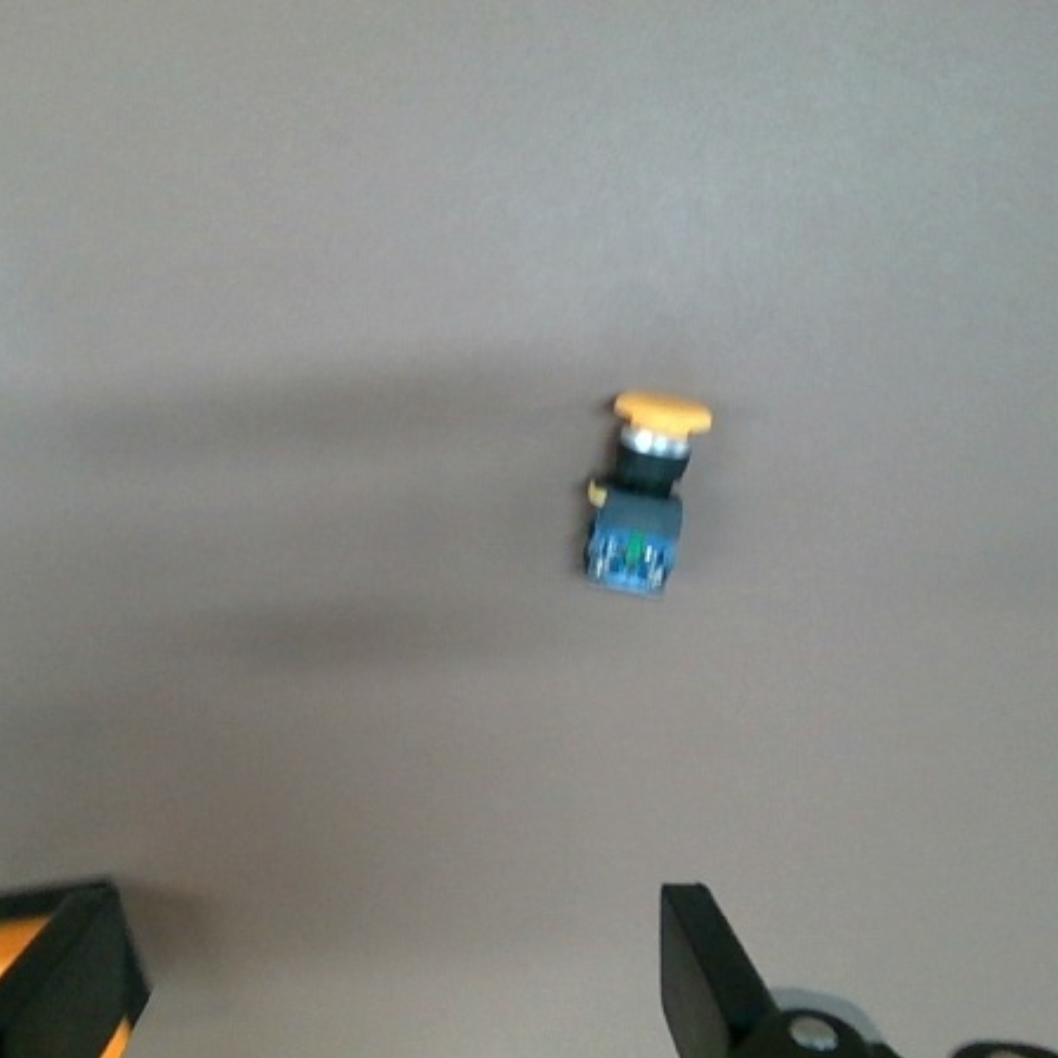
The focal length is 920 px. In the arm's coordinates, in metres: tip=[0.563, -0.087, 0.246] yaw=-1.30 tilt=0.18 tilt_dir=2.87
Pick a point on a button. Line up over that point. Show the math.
Button: pixel (643, 494)
Spot straight below the gripper: (475, 551)
Gap right in the image: about 0.070 m
Gap up in the image: about 0.029 m
Image right, in the arm's axes = (cos(yaw), sin(yaw)) = (cos(-1.30), sin(-1.30)) = (0.267, -0.964)
Image up, in the arm's axes = (-sin(yaw), cos(yaw)) = (0.964, 0.267)
Move = gap right * image right + gap up * image up = 0.070 * (0.267, -0.964) + 0.029 * (0.964, 0.267) = (0.047, -0.060) m
Goal = tip + move = (0.563, -0.087) + (0.047, -0.060) = (0.610, -0.147) m
Distance to move = sqrt(0.047^2 + (-0.060)^2) = 0.076 m
Lined up already (within 0.02 m)? 0.076 >= 0.02, so no
